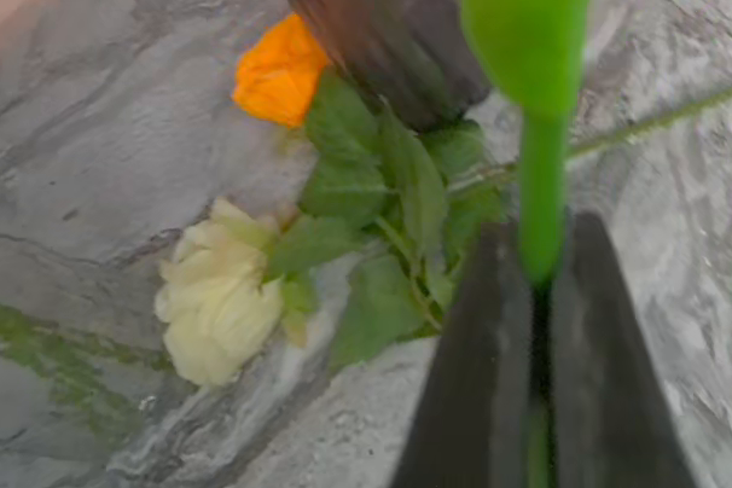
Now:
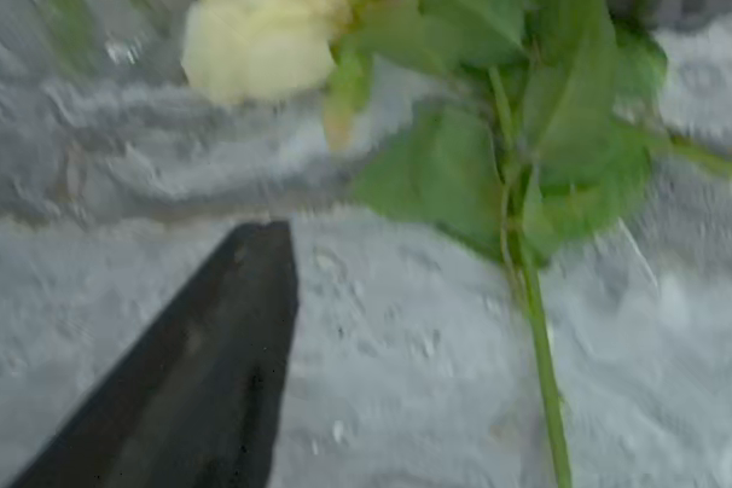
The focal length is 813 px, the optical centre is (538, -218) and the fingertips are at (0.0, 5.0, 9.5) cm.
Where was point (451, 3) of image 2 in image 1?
[331, 197]
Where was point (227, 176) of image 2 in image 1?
[256, 420]
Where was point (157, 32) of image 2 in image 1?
[159, 369]
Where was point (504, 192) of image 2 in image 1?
[417, 287]
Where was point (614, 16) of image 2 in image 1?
[421, 130]
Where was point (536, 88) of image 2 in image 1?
[408, 207]
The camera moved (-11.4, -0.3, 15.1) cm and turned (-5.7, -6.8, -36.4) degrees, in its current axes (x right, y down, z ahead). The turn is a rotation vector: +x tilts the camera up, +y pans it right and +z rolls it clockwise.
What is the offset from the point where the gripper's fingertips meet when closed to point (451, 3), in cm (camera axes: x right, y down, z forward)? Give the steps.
Match in image 1: (331, 197)
Lens distortion: small, but non-square pixels can throw off triangulation
Estimated depth ≈ 30.3 cm
Right of the camera ≈ -3.2 cm
Down from the camera ≈ 7.7 cm
Offset = (right, down, depth) - fingertips = (-3.2, 7.7, 30.3) - (0.0, 5.0, 9.5) = (-3.2, 2.7, 20.8) cm
Would closing now pinch that exact spot? no
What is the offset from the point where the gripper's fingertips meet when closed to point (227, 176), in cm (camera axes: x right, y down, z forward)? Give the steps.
Match in image 1: (256, 420)
Lens distortion: small, but non-square pixels can throw off triangulation
Estimated depth ≈ 29.2 cm
Right of the camera ≈ -11.1 cm
Down from the camera ≈ 13.2 cm
Offset = (right, down, depth) - fingertips = (-11.1, 13.2, 29.2) - (0.0, 5.0, 9.5) = (-11.1, 8.2, 19.7) cm
Would closing now pinch that exact spot? no
